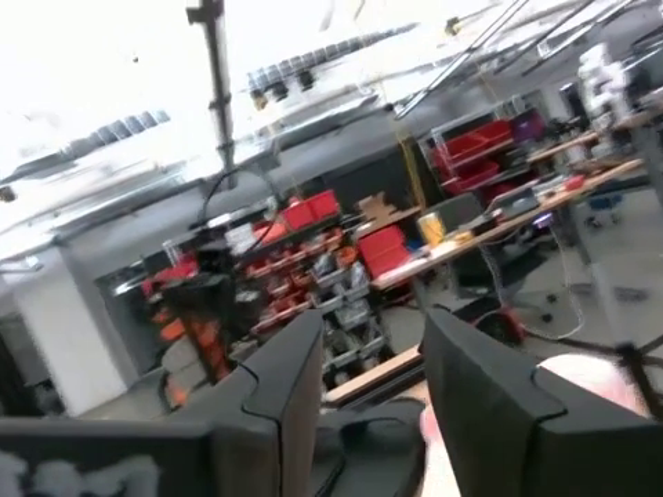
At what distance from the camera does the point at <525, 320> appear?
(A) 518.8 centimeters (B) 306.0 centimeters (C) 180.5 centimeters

(B) 306.0 centimeters

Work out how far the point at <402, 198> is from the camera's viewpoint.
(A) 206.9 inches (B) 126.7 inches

(A) 206.9 inches

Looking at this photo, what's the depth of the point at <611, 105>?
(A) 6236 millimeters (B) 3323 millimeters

(B) 3323 millimeters

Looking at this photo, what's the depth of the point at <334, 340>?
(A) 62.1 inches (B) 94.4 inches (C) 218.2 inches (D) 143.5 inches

(B) 94.4 inches

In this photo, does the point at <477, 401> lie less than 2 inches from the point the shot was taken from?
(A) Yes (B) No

(B) No

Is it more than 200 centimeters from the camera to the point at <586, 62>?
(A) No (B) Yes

(B) Yes

